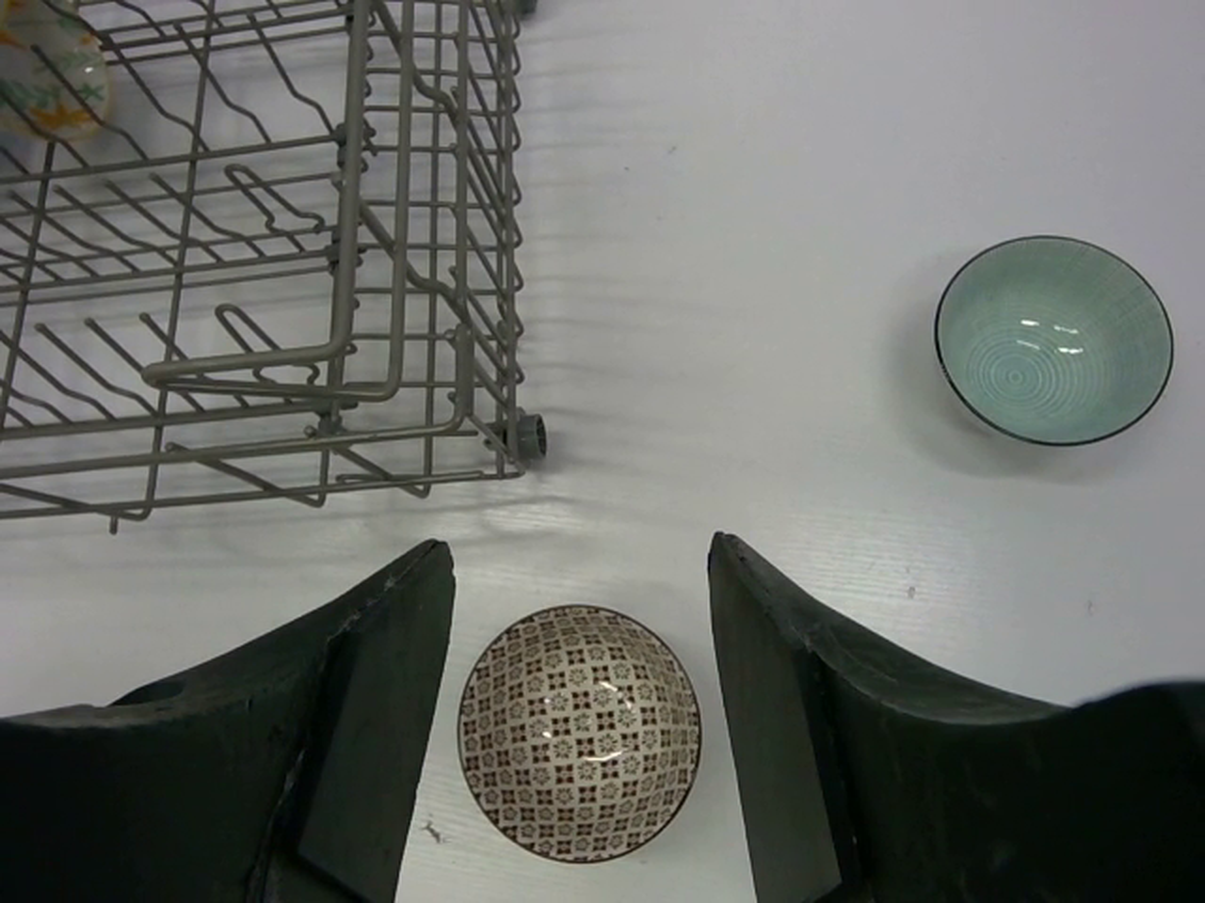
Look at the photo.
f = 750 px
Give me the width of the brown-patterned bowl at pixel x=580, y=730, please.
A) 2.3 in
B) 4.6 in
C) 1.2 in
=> B
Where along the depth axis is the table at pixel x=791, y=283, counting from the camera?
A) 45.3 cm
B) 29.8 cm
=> A
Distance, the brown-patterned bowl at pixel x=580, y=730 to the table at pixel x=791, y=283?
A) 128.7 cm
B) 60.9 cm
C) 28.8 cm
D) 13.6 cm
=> C
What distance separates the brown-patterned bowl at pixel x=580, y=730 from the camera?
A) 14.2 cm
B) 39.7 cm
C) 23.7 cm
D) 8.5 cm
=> B
